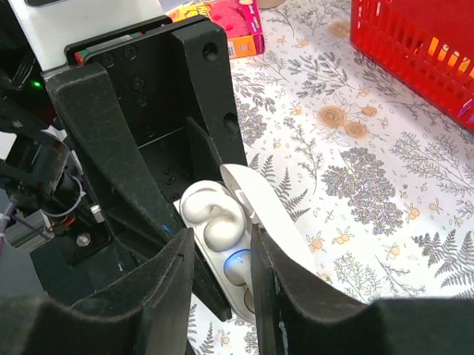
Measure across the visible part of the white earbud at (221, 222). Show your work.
True size: about 2.7 cm
Edge pixels: (196, 192), (237, 242)
Apparent size = sqrt((237 - 196)^2 + (242 - 192)^2) = 65 px
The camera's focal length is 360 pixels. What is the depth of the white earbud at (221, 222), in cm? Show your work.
Distance = focal length * true size / apparent size = 360 * 2.7 / 65 = 15.0 cm
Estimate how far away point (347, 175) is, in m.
0.495
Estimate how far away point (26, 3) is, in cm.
13.1
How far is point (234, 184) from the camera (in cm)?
15.6
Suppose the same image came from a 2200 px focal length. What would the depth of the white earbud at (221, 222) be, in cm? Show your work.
Distance = focal length * true size / apparent size = 2200 * 2.7 / 65 = 91.4 cm
